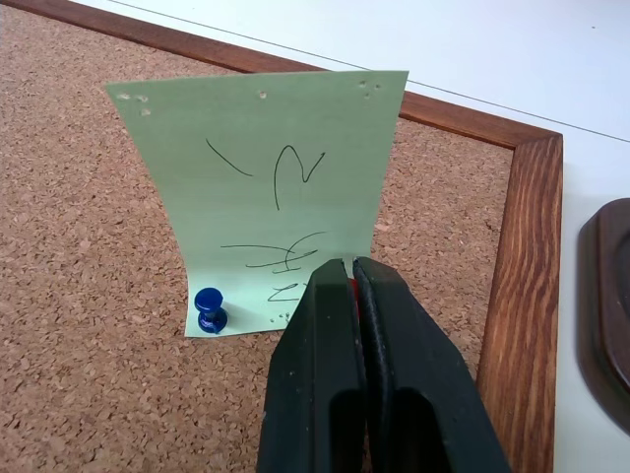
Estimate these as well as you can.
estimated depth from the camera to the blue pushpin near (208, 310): 9.4 cm
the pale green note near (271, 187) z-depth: 8.9 cm
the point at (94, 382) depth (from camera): 9.2 cm
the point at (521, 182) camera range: 14.1 cm
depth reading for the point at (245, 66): 18.2 cm
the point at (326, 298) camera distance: 7.9 cm
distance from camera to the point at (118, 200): 12.7 cm
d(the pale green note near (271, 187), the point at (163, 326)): 4.7 cm
